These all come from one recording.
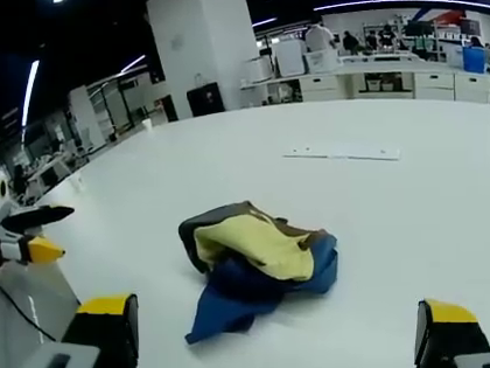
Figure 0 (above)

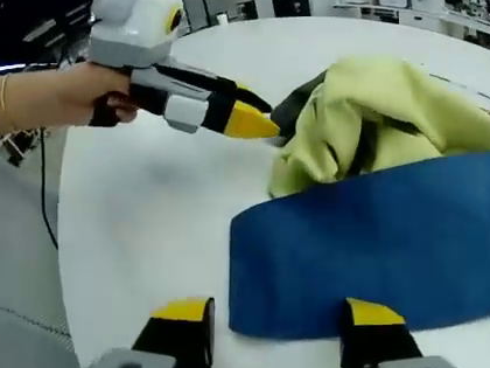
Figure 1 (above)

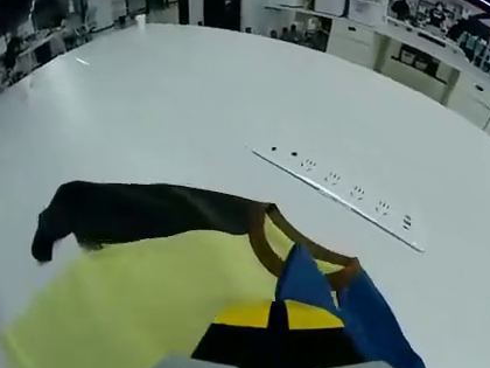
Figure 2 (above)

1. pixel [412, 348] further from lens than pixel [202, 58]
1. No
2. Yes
1
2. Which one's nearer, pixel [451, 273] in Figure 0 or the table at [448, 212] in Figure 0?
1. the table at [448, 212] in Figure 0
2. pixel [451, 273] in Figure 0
2
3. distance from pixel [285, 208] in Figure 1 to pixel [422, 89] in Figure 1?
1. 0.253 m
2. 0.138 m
2
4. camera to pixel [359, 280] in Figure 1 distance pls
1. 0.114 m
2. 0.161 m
1
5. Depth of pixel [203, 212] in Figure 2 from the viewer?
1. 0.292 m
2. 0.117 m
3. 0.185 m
1
